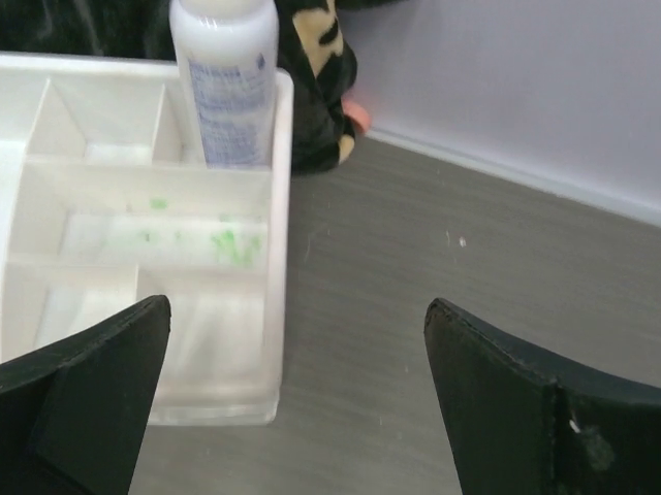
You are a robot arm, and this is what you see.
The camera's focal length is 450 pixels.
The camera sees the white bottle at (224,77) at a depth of 7.1 in.
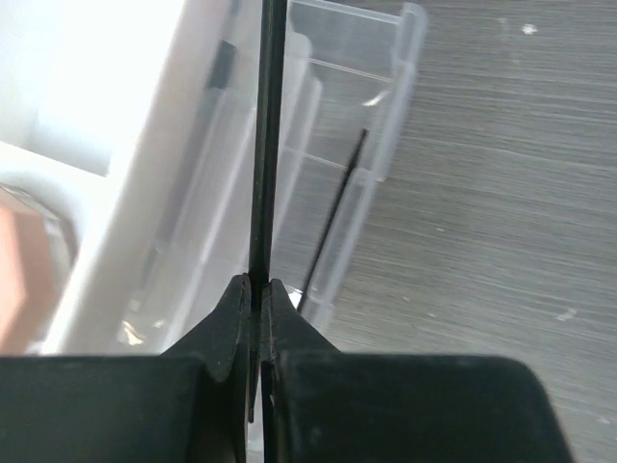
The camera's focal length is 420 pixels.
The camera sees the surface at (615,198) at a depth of 12.3 in.
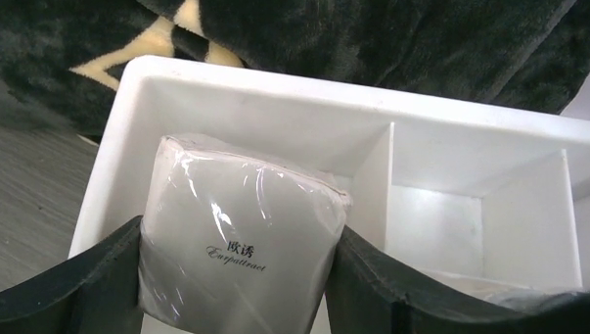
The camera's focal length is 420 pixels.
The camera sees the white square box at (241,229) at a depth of 4.5 in.
